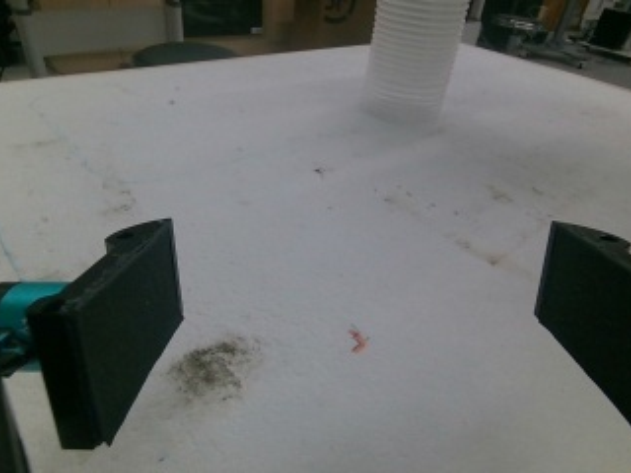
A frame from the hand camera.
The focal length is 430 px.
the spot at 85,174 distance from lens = 0.245 meters
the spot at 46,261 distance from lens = 0.184 meters
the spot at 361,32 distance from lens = 2.610 meters
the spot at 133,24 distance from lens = 1.752 meters
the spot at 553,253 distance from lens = 0.100 meters
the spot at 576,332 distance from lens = 0.091 meters
